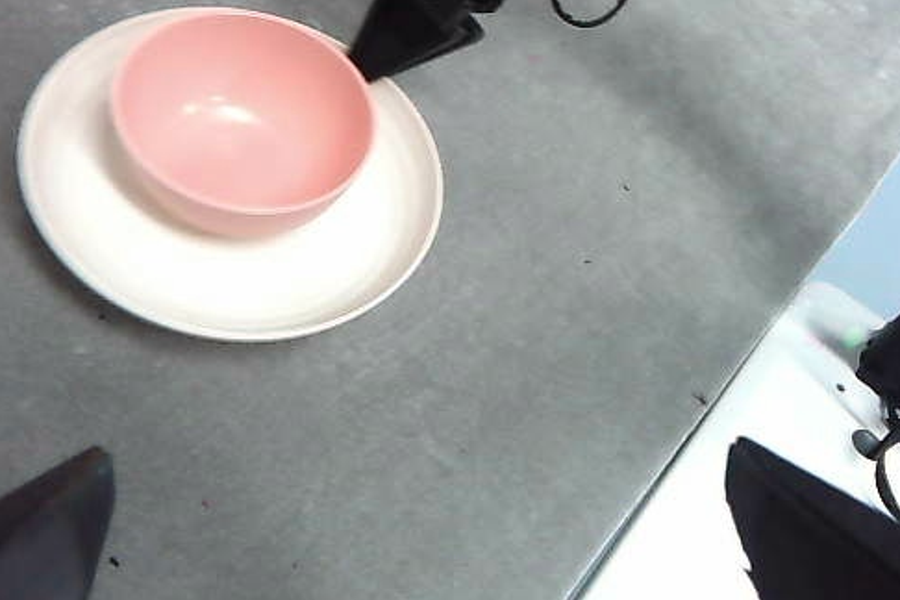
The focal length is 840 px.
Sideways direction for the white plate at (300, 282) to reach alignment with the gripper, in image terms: right.
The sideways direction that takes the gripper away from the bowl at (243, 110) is right.
